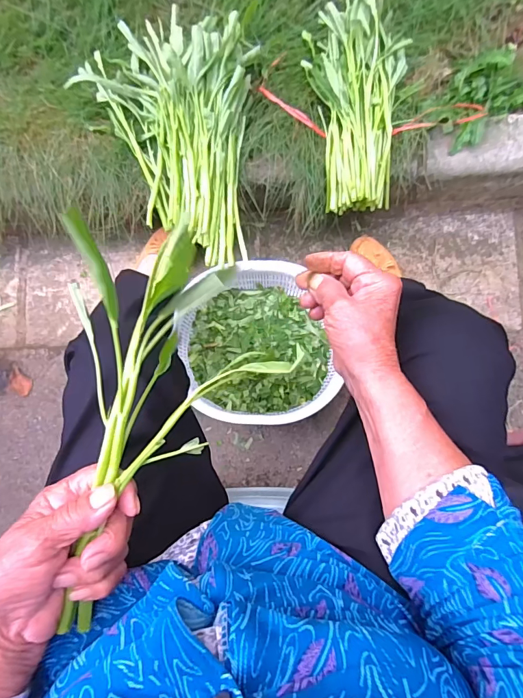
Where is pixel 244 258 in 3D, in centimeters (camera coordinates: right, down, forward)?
(-3.2, -15.7, 73.8)

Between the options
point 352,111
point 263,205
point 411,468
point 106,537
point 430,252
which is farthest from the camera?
point 430,252

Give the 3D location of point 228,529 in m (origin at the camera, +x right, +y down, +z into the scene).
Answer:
(-0.028, 0.153, 0.344)

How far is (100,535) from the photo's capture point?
27.4cm

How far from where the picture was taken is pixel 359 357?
0.338 meters

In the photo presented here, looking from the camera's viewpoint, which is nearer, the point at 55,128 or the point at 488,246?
the point at 55,128

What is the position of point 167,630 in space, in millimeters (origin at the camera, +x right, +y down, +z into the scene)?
(-51, 152, 217)

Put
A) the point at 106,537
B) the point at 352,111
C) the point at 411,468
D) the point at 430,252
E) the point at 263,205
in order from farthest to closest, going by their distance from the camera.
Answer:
1. the point at 430,252
2. the point at 263,205
3. the point at 352,111
4. the point at 411,468
5. the point at 106,537

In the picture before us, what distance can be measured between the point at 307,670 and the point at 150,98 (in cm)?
83.6

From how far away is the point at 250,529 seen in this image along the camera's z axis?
352mm

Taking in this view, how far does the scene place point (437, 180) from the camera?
0.754 metres

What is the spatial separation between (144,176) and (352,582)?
2.256 feet

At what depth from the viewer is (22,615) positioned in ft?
0.818

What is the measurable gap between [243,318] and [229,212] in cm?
18.9

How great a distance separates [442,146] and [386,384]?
1.978 feet

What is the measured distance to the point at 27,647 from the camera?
0.259 meters

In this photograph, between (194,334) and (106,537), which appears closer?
(106,537)

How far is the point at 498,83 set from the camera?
749mm

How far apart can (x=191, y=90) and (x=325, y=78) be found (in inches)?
8.75

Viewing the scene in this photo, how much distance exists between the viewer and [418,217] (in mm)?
883

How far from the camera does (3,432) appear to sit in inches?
31.28

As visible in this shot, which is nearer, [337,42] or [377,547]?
[377,547]

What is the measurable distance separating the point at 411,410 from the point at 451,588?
0.409 ft
